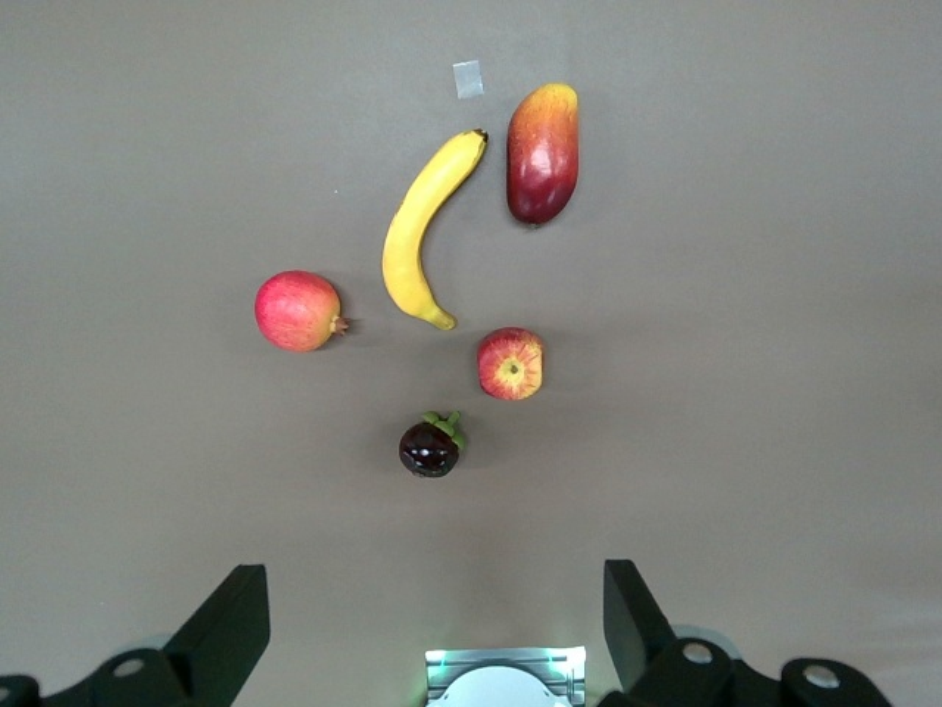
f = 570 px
1. To push the pinkish round fruit at x=296, y=302 out of the shot without it ever being centred, should the camera turn left or right?
A: right
B: left
A: right
2. For someone standing behind the camera and facing the same way, is the pinkish round fruit at x=296, y=302 to their left or right of the apple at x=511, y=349?
A: left
B: right
A: left
